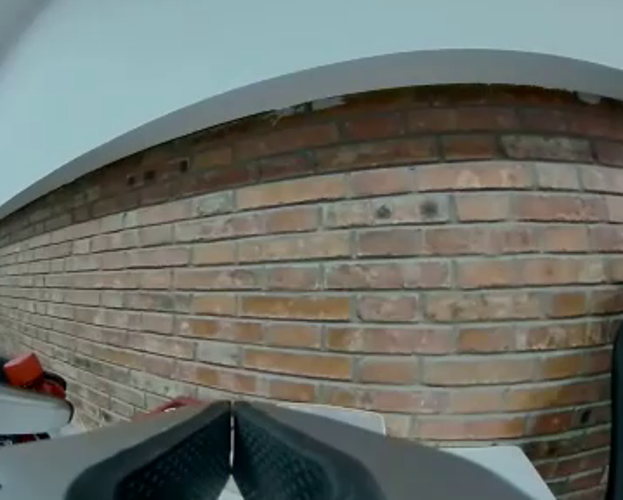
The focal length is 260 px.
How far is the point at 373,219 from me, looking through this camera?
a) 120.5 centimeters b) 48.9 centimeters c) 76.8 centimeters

b

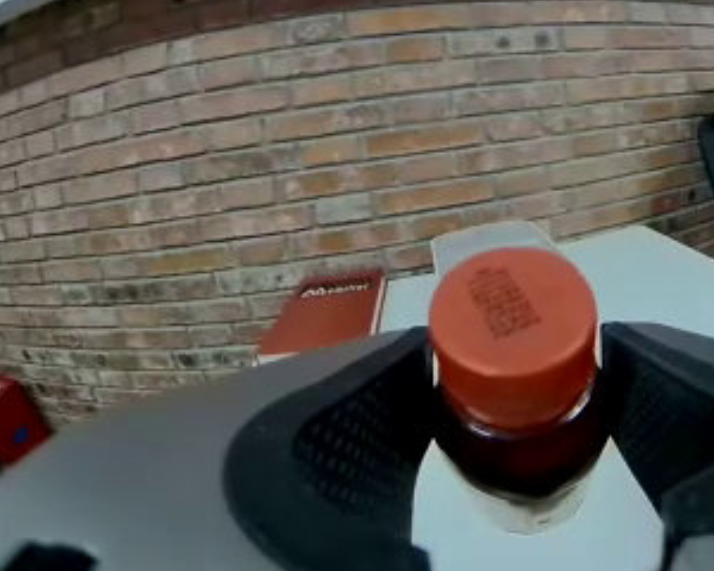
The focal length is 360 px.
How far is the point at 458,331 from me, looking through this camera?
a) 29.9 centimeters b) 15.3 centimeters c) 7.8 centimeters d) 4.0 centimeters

c

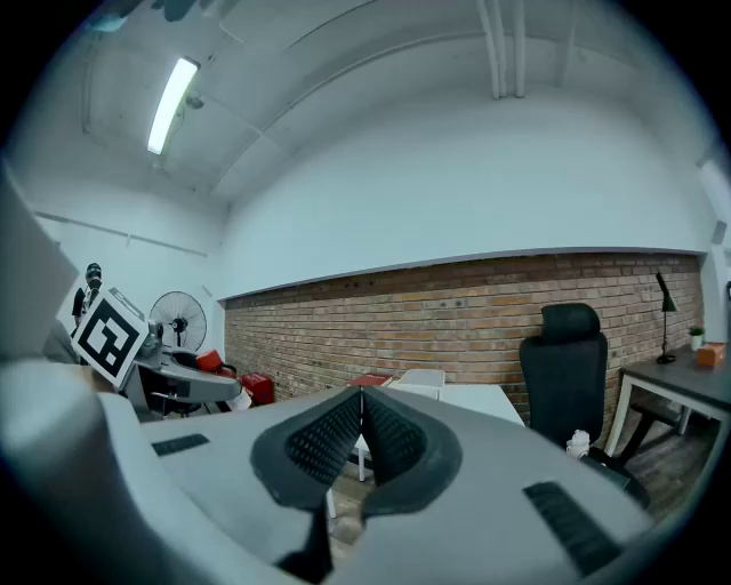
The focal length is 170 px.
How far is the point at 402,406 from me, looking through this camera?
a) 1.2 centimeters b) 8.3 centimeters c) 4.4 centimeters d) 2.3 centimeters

b

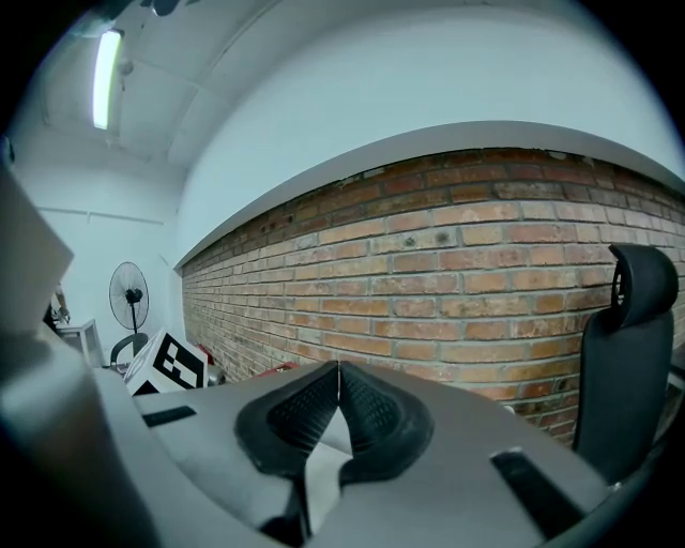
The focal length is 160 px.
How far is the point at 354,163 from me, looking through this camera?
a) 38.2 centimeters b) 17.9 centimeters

a

